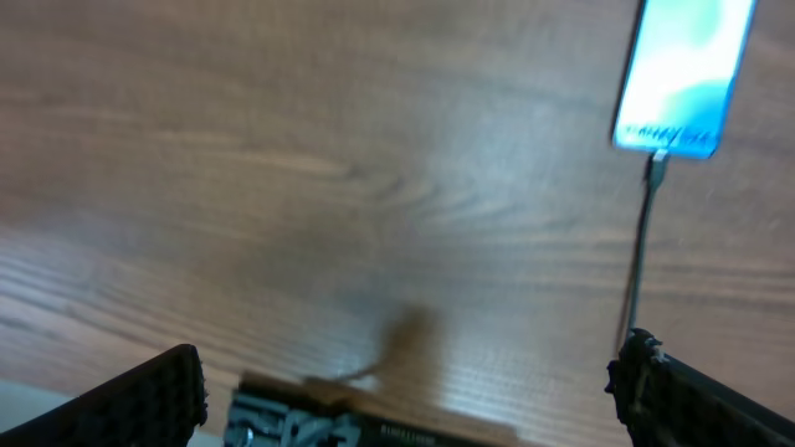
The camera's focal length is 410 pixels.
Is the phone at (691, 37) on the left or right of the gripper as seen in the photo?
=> Right.
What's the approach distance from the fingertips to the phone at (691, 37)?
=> 253 mm.
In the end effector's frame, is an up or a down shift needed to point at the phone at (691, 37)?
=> Up.
